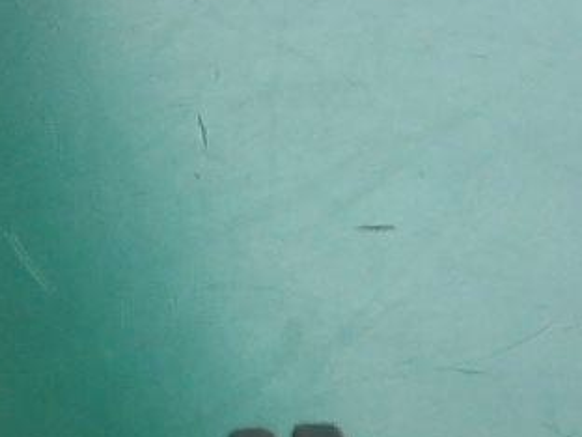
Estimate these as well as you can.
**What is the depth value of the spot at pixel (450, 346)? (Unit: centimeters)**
21.8

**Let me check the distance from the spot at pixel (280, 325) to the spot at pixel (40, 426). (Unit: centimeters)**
6.0

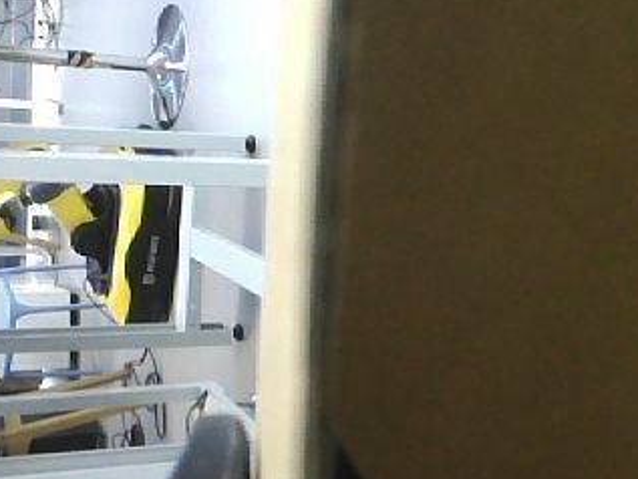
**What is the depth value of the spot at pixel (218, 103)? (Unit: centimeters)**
305.3

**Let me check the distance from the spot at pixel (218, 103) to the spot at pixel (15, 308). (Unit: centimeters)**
234.6

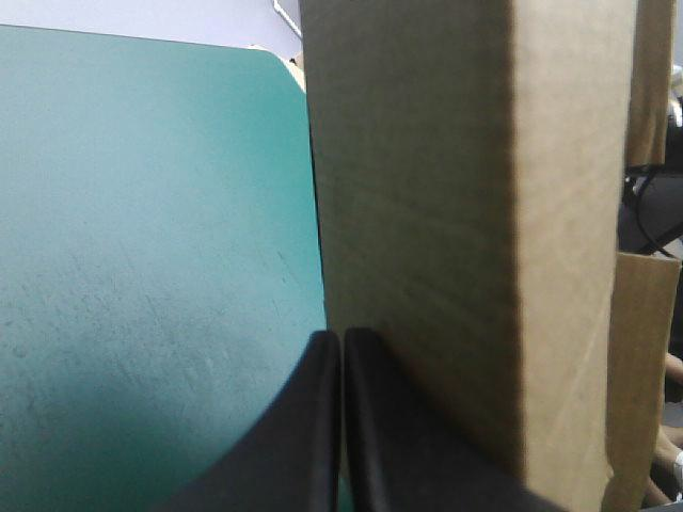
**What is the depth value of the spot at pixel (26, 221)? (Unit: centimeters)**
38.7

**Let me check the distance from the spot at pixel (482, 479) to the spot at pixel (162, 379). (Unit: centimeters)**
35.7

